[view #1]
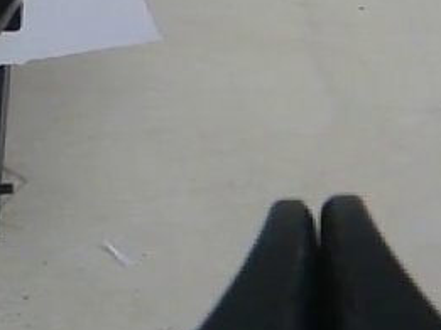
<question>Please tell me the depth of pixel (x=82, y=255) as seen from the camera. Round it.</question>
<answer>35 cm</answer>
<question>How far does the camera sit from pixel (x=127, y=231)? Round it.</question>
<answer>36 cm</answer>
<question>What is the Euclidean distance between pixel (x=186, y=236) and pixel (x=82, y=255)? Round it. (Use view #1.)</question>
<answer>4 cm</answer>
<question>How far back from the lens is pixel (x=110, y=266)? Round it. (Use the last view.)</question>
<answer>35 cm</answer>
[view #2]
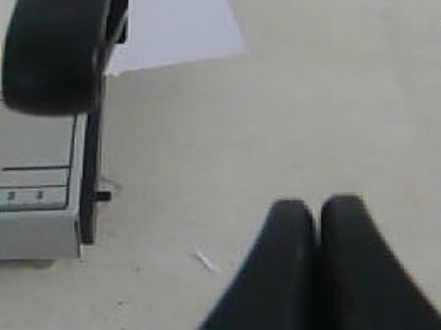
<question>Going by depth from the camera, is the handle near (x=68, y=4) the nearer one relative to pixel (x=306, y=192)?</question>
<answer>yes</answer>
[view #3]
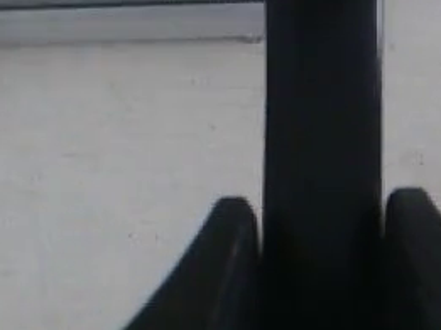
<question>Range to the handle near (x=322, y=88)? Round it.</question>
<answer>10 cm</answer>
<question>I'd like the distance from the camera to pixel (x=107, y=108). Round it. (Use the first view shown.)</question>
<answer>39 cm</answer>
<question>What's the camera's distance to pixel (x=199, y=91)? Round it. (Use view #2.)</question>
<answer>41 cm</answer>
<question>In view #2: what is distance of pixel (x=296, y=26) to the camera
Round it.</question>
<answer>44 cm</answer>
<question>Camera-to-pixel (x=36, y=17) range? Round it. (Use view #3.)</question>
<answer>20 cm</answer>
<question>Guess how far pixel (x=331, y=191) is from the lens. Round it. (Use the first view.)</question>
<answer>38 cm</answer>
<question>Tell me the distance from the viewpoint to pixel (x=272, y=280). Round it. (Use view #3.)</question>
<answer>10 cm</answer>
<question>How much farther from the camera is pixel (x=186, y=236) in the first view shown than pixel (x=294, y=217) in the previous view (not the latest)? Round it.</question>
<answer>25 cm</answer>
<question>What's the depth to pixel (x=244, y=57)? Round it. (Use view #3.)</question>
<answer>21 cm</answer>
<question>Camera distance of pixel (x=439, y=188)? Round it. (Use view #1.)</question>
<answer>39 cm</answer>
